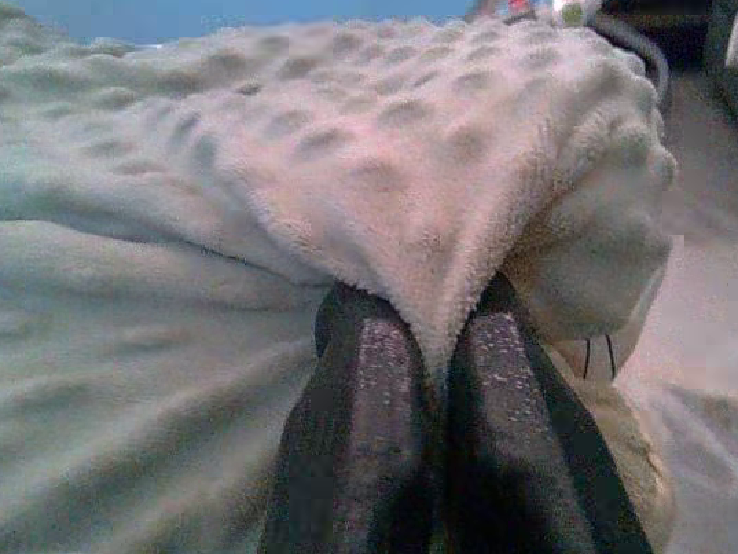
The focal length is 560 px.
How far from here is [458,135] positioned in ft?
0.31

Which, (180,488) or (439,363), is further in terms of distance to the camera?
(180,488)

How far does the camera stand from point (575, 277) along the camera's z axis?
106 mm

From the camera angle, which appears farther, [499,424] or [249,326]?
[249,326]

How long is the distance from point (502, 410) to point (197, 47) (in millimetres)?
176

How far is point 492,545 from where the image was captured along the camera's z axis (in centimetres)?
6.3

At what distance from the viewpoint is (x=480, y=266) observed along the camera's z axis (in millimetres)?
75

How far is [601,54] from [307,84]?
82mm

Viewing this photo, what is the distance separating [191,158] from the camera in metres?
0.12

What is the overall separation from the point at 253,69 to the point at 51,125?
0.06 m

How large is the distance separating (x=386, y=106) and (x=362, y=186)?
3.2cm

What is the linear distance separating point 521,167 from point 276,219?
4.0 centimetres

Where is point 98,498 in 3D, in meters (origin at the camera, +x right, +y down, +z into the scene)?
(-0.040, 0.033, 0.087)

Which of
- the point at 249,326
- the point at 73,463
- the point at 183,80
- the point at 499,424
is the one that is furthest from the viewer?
the point at 183,80

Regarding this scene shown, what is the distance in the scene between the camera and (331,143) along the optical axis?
0.349 feet

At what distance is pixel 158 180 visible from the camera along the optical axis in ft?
0.38

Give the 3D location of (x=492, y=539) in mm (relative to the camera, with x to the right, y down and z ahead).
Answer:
(14, 28, 63)

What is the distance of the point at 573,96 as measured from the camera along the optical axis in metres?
0.11

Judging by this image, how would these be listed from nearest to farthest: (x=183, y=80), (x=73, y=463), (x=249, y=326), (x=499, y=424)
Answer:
(x=499, y=424) → (x=73, y=463) → (x=249, y=326) → (x=183, y=80)

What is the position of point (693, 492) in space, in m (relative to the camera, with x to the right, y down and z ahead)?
(0.332, 0.220, 0.582)

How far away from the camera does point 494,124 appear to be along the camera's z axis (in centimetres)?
9.9

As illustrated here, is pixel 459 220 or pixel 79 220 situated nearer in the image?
pixel 459 220
